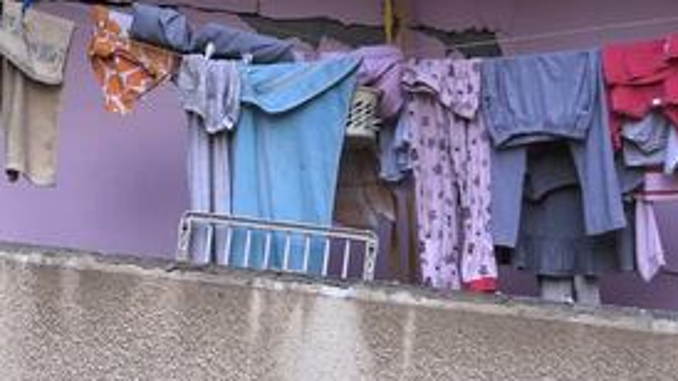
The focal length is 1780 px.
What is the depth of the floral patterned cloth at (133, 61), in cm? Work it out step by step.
Opposite edges: (124, 12), (124, 115)
Real size ~ 33.6 cm
Size in the image = 115 - 12 = 103 px
Depth = focal length * real size / size in the image = 1780 * 33.6 / 103 = 580.7 cm
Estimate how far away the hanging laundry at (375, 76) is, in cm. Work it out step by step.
Opposite edges: (381, 44), (381, 118)
Real size ~ 24.1 cm
Size in the image = 118 - 44 = 74 px
Depth = focal length * real size / size in the image = 1780 * 24.1 / 74 = 579.7 cm
